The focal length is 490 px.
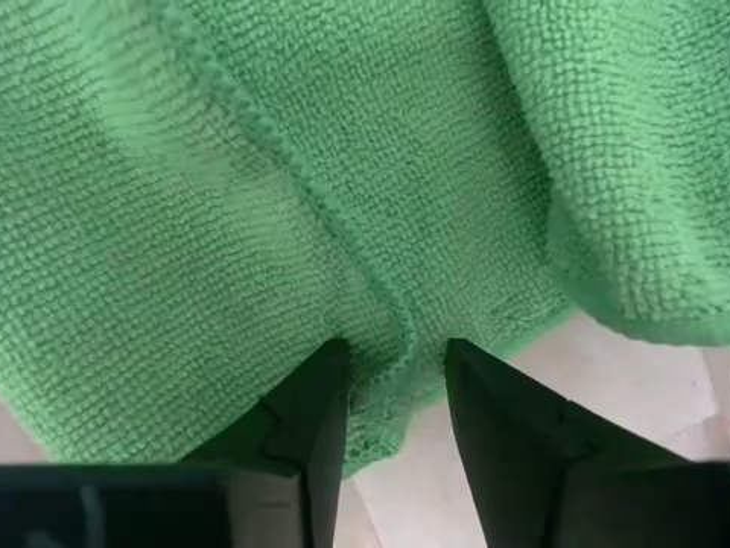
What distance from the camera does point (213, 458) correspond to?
0.058 m

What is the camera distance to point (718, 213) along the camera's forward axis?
0.287ft

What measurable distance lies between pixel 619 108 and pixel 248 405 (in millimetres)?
90

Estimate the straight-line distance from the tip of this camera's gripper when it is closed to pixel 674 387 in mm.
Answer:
72

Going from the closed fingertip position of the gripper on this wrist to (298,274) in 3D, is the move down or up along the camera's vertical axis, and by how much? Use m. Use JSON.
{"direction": "up", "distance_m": 0.020}

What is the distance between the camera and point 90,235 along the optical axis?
0.093m

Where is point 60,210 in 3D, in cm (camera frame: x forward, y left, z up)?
(9.1, 5.8, 1.2)

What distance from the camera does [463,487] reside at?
0.117 m

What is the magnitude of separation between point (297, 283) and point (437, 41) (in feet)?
0.189

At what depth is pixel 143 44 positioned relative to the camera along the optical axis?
0.293 ft

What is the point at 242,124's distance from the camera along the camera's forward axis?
3.74 inches

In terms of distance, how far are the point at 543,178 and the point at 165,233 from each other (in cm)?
8.1

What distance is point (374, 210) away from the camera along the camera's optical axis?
4.07 inches

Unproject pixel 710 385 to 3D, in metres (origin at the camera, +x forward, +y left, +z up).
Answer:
(0.125, -0.087, -0.028)

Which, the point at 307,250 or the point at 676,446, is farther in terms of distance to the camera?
the point at 676,446

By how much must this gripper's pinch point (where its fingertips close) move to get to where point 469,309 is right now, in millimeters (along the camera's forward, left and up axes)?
(1, -16, 12)

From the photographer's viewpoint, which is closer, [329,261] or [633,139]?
[633,139]

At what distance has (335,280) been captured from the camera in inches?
4.12

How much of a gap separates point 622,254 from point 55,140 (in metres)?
0.104

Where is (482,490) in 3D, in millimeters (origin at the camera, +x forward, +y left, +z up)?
(86, -21, -38)

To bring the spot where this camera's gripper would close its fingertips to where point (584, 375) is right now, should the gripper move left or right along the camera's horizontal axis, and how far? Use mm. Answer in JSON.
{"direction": "right", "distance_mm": 46}

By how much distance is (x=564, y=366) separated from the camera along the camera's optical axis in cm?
11.9

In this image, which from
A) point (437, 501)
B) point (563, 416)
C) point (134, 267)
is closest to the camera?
point (563, 416)

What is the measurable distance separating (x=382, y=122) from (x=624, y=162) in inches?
1.80

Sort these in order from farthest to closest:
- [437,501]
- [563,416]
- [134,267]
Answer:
[437,501] > [134,267] > [563,416]

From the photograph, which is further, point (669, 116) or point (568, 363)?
point (568, 363)
